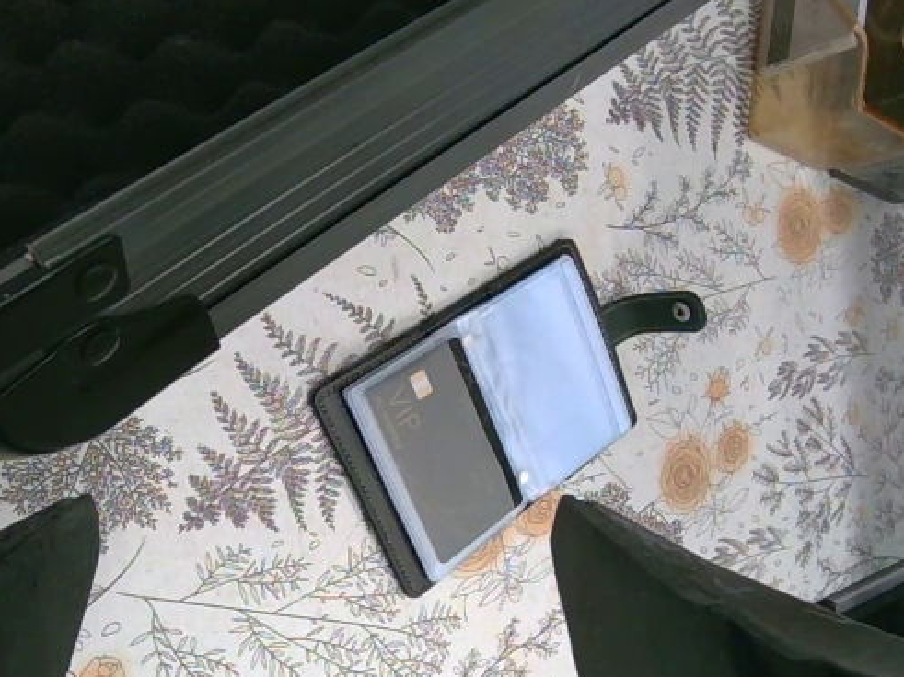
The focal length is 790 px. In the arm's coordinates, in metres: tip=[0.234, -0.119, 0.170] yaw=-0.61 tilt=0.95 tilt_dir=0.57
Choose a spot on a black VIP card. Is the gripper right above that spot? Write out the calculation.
Black VIP card: pixel (426, 400)
Where the gripper would land: (129, 460)
Error right in the picture ≈ 0.122 m
Error up in the picture ≈ 0.023 m
Picture right, in the arm's axes = (cos(yaw), sin(yaw)) = (cos(-0.61), sin(-0.61)) = (0.820, -0.573)
Picture up, in the arm's axes = (-sin(yaw), cos(yaw)) = (0.573, 0.820)
Move = error right × picture right + error up × picture up = 0.122 × (0.820, -0.573) + 0.023 × (0.573, 0.820) = (0.113, -0.051) m
Target = tip + move = (0.234, -0.119) + (0.113, -0.051) = (0.347, -0.170) m
Length of the move = √(0.113² + (-0.051)²) = 0.124 m
Lined up (within 0.02 m)? 0.124 ≥ 0.02, so no
